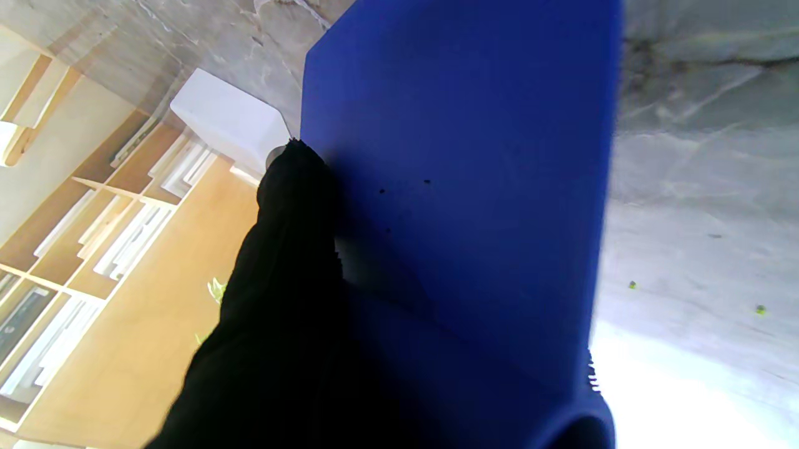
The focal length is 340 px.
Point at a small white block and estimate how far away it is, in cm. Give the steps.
Position in the image: (227, 128)
Opposite edges: (183, 86), (271, 150)
Size in the image = sqrt((271 - 183)**2 + (150 - 86)**2) = 109 px
True size ~ 6.1 cm
Depth = focal length * true size / size in the image = 340 * 6.1 / 109 = 19.0 cm
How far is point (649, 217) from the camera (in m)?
0.120
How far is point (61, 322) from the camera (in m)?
0.349
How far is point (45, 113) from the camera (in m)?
0.382
